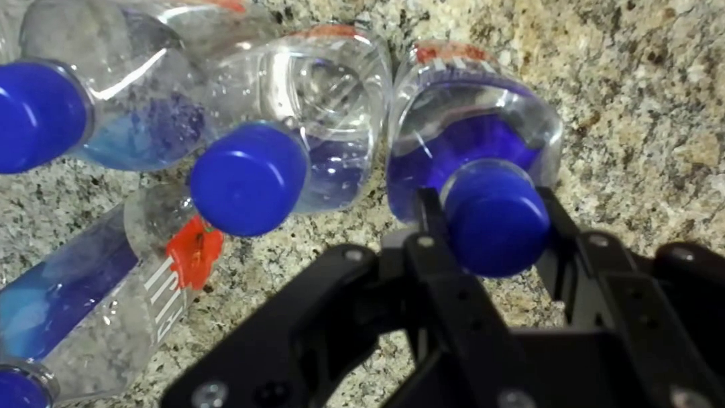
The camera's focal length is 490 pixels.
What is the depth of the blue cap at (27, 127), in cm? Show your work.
True span ≈ 3.2 cm
Opposite edges: (27, 62), (27, 170)
Span in the image = 170 - 62 = 108 px
Distance from the camera = focal length * true span / span in the image = 490 * 3.2 / 108 = 14.5 cm
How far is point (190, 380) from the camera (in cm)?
8.2
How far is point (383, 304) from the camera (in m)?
0.119
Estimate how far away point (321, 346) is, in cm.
10.1
